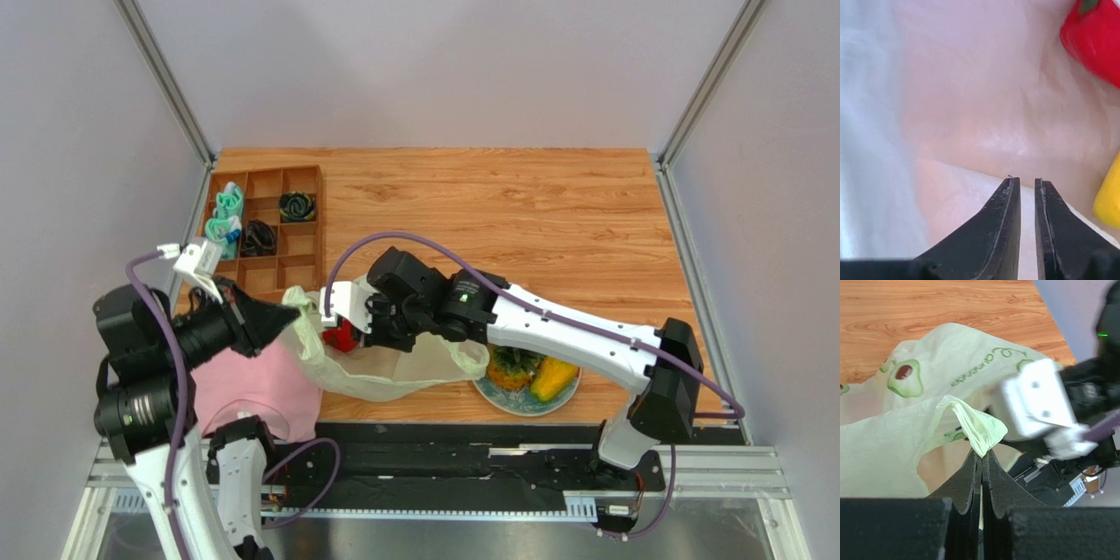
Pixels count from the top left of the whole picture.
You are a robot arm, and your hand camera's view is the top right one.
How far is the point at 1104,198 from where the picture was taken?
0.30 m

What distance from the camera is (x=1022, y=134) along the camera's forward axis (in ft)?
1.09

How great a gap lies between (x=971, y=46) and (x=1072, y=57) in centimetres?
8.1

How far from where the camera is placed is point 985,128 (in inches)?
13.05

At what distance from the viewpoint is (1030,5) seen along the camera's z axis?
31.3cm

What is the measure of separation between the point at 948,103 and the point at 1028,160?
0.08 meters

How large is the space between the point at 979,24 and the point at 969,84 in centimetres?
4.7

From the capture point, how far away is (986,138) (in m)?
0.33

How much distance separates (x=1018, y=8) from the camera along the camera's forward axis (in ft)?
1.03

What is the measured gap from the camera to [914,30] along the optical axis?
0.31 meters

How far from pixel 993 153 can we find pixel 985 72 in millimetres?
65

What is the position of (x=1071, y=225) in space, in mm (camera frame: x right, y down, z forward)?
(23, 21, 96)

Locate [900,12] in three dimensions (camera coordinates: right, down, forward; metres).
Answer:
(-0.058, -0.095, 0.310)

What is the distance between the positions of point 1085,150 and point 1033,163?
0.148ft

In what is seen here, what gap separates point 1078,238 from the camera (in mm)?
86

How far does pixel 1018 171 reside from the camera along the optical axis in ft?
1.08

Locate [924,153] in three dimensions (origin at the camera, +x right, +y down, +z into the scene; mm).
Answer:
(-42, 10, 330)
